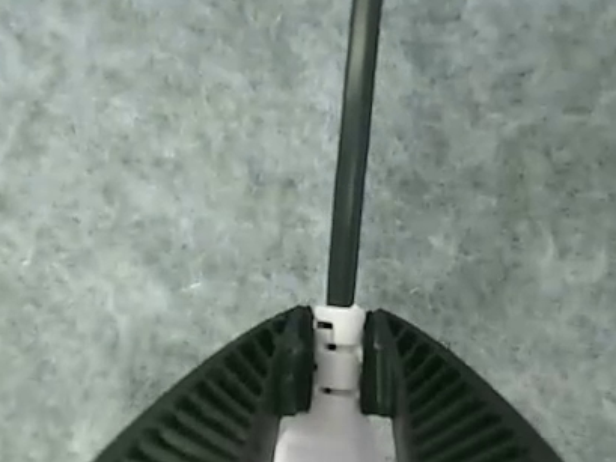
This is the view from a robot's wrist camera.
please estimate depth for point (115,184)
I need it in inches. Approximately 5.9 inches.
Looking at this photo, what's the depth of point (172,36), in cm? It's about 14.5 centimetres away.
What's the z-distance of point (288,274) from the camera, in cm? The camera is 15.1 centimetres from point (288,274).
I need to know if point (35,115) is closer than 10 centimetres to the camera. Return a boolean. False
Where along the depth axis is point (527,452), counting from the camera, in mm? Its depth is about 89 millimetres.
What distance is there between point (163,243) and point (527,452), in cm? I get 9.0 centimetres.
